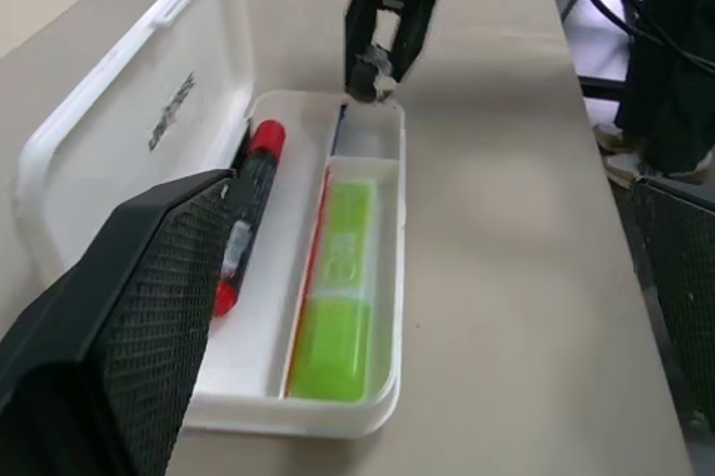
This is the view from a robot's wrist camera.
> An arrow in the image starts at the dark logo and ends at the green marker seen at (328, 369). Ignoring vertical movement, which way does it point, right or left?
Right.
> To help someone find the dark logo, should I tell them to look left of the green marker seen at (328, 369) in the image?
Yes.
> Turning the camera which way, left or right, would fail to move the red marker seen at (249, 190) toward the centre of the frame?
Right.
